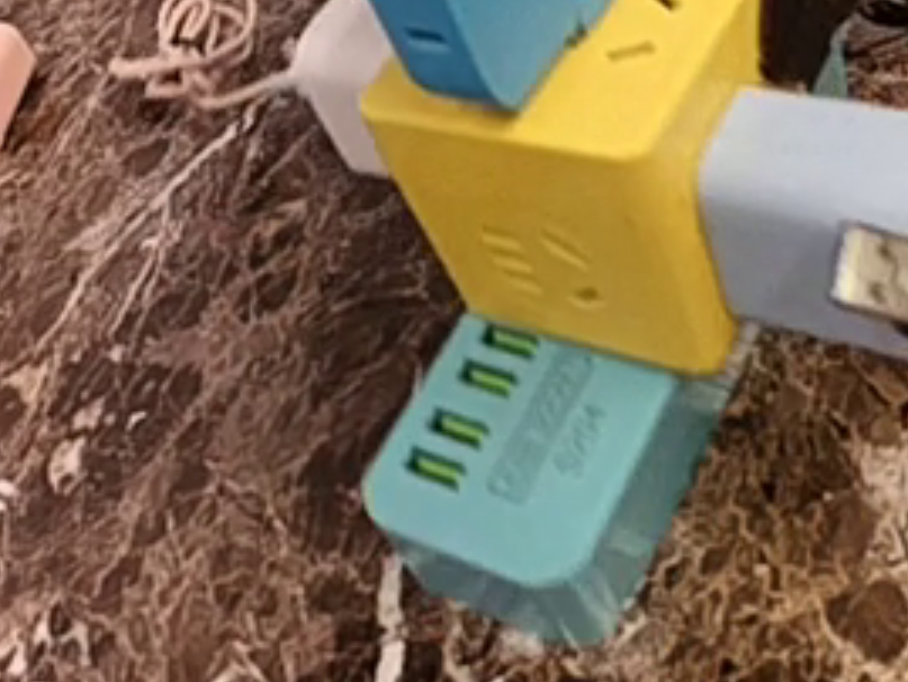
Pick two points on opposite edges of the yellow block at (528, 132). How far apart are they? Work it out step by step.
Physical size ≈ 5.7 cm
Opposite edges: (364, 118), (701, 148)
Size in pixels = √((701 - 364)² + (148 - 118)²) = 338 px
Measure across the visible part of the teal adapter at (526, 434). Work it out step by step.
Physical size ≈ 5.5 cm
Opposite edges: (422, 382), (676, 509)
Size in pixels = √((676 - 422)² + (509 - 382)²) = 284 px
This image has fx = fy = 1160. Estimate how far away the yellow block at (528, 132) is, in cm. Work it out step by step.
Depth = focal length × physical size / size in pixels = 1160 × 5.7 / 338 = 19.6 cm
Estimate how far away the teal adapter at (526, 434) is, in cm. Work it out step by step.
Depth = focal length × physical size / size in pixels = 1160 × 5.5 / 284 = 22.5 cm
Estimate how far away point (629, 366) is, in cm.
21.7
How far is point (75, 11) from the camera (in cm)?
42.5
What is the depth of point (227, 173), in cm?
33.6
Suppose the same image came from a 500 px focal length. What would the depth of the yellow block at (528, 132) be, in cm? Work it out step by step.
Depth = focal length × physical size / size in pixels = 500 × 5.7 / 338 = 8.4 cm
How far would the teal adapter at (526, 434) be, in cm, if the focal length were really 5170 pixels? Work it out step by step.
Depth = focal length × physical size / size in pixels = 5170 × 5.5 / 284 = 100.1 cm
